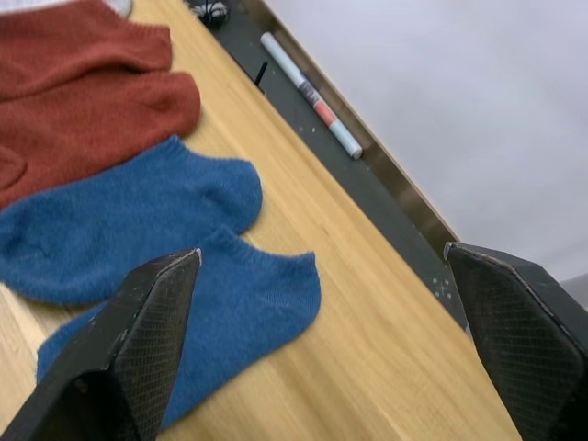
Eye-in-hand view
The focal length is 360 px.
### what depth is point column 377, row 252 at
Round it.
Around 29cm.

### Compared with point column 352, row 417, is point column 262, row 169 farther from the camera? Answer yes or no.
Yes.

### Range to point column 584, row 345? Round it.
Around 6cm.

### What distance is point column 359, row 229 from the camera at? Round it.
Around 29cm.

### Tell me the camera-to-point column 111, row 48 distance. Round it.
Around 30cm.

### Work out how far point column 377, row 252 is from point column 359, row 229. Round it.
Around 2cm.

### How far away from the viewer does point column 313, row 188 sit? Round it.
Around 30cm.

